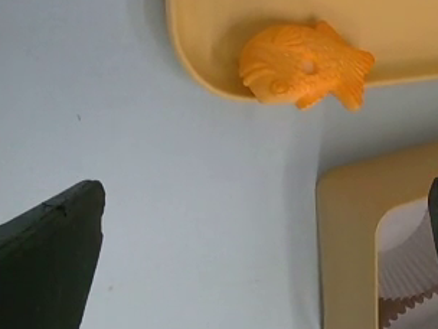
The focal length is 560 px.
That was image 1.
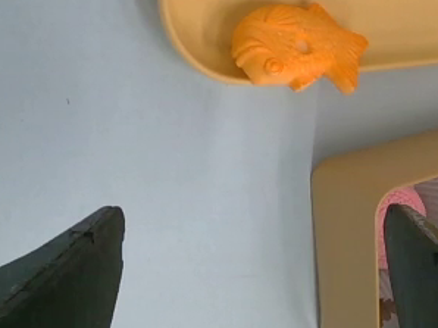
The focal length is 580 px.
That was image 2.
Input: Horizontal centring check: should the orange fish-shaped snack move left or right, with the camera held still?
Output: left
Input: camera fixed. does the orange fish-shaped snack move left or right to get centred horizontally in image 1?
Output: left
